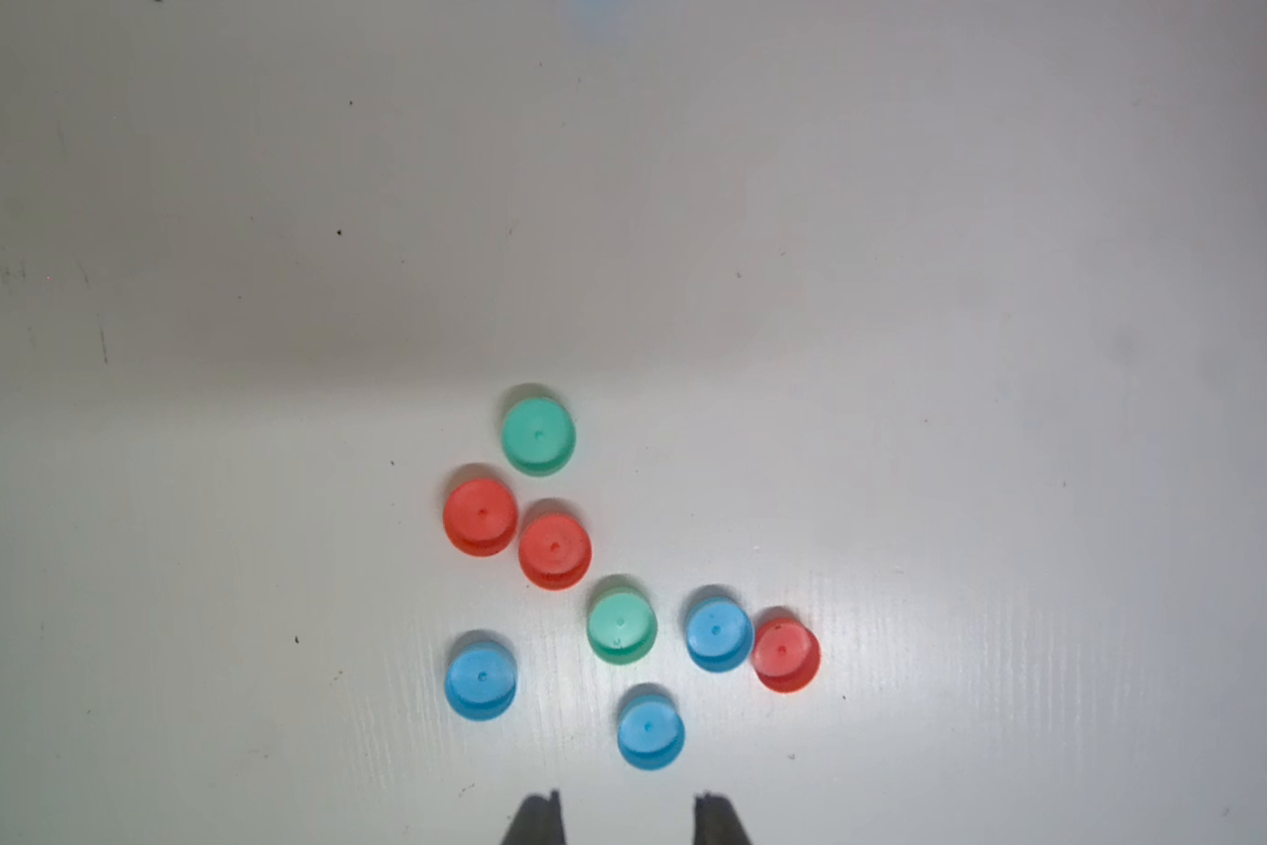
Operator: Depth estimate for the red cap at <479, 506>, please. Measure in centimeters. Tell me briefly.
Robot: 22.2cm.
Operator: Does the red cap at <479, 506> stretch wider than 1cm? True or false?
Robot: True.
